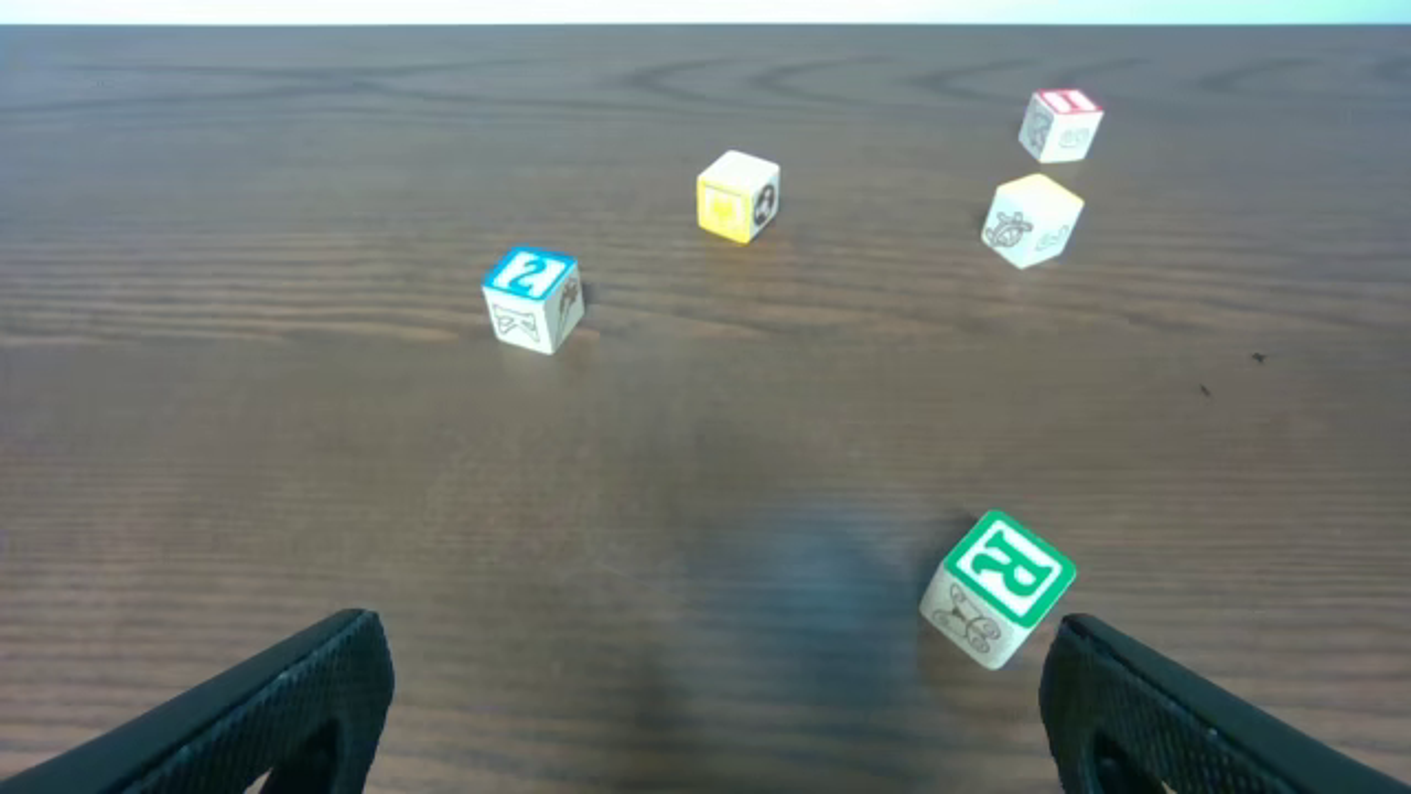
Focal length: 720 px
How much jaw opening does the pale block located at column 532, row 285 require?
4.3 centimetres

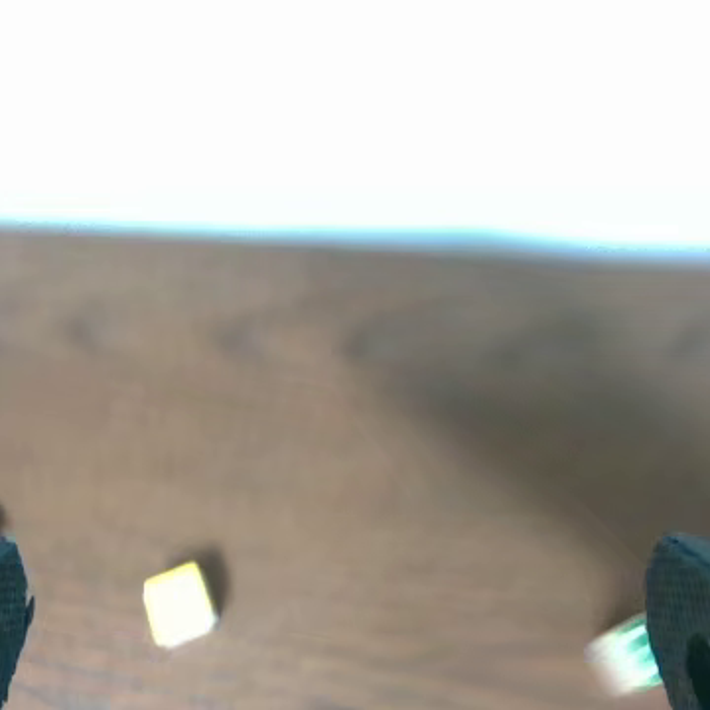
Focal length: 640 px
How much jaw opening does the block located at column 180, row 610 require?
3.5 centimetres

